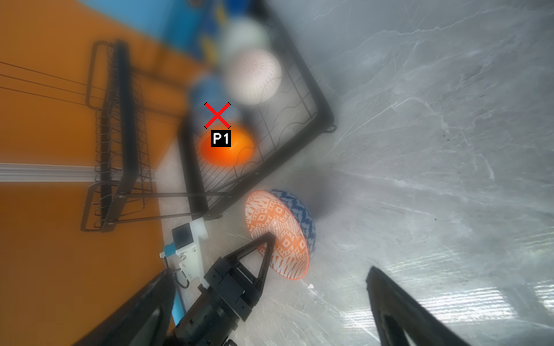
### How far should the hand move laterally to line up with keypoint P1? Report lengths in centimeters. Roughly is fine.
Left: 11 centimetres

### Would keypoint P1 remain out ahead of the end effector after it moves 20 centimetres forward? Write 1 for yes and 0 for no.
1

